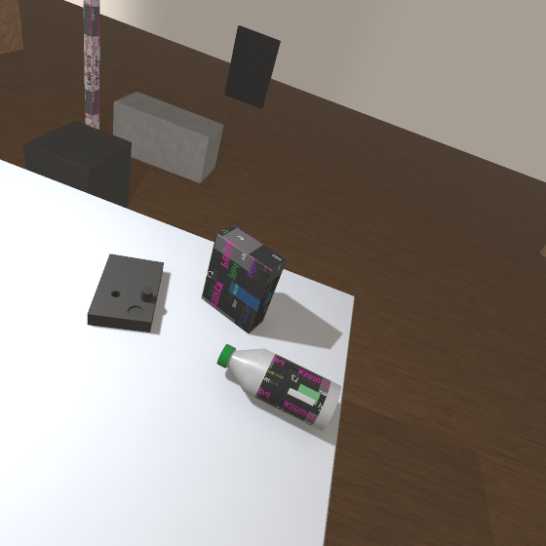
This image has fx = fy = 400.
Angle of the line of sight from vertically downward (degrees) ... 52
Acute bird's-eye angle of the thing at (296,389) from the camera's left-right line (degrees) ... 20
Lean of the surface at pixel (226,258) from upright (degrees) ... 0
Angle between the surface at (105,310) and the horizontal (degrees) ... 1
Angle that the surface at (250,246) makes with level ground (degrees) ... 0
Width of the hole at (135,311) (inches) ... 0.9
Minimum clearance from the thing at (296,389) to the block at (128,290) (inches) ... 4.3
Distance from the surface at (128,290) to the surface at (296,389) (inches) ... 11.2
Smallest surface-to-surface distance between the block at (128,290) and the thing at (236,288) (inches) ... 2.6
